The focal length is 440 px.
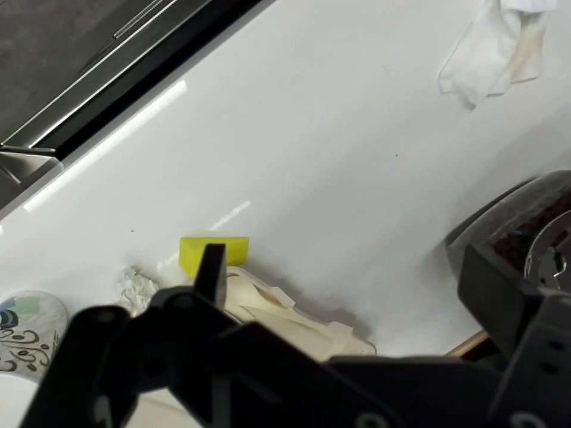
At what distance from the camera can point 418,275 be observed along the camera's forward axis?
19.56 inches

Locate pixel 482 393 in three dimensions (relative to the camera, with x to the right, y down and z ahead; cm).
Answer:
(3.9, 3.5, 8.9)

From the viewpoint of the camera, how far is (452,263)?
0.492 m

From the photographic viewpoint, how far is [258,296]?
433 millimetres

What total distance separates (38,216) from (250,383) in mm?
334

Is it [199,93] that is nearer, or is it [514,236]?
[199,93]

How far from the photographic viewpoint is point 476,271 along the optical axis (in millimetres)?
152

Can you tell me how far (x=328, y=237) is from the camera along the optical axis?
0.441m

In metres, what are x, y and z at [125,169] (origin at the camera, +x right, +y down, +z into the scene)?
(-0.132, -0.037, 0.353)

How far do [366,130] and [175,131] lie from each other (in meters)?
0.167

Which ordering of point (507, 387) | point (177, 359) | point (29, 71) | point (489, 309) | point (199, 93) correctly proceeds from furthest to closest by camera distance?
point (29, 71) → point (199, 93) → point (489, 309) → point (177, 359) → point (507, 387)

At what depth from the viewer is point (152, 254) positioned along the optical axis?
0.396 meters

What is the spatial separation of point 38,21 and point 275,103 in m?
0.918

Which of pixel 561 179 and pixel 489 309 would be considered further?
pixel 561 179

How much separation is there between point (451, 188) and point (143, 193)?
0.299 meters

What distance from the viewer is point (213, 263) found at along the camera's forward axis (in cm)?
13.8

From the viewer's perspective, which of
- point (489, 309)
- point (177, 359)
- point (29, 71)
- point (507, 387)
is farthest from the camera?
point (29, 71)

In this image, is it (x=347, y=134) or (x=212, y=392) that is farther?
(x=347, y=134)

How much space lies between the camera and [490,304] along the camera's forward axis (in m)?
0.143

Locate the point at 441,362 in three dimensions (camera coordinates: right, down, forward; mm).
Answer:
(34, 33, 98)

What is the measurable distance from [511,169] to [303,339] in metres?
0.278

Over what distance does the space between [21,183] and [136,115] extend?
4.89 inches

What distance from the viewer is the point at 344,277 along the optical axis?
18.60 inches
